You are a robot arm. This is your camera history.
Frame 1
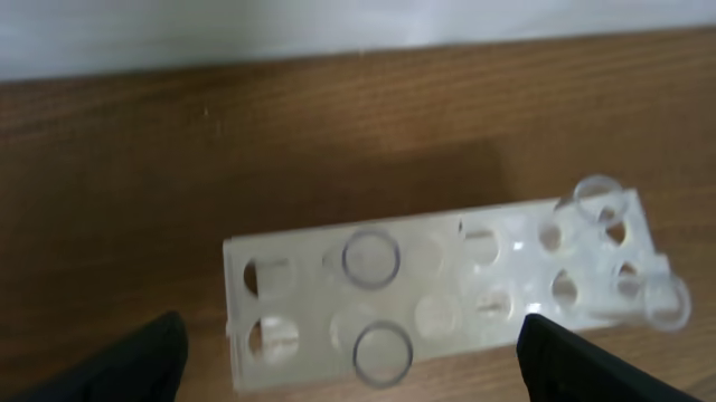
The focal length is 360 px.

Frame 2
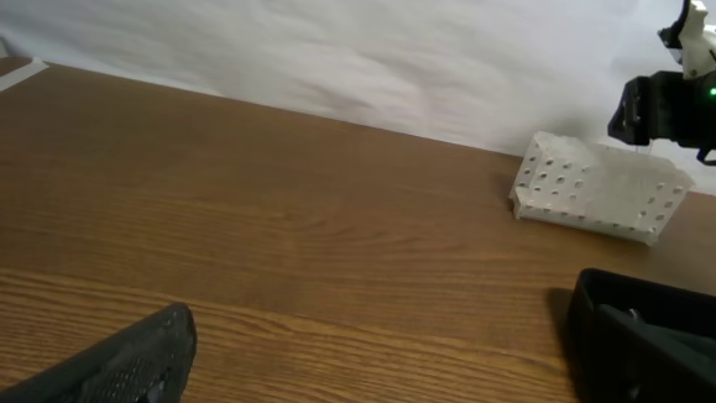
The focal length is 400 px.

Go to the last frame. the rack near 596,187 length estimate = 7.2 in
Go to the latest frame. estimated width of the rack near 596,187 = 4.0 in
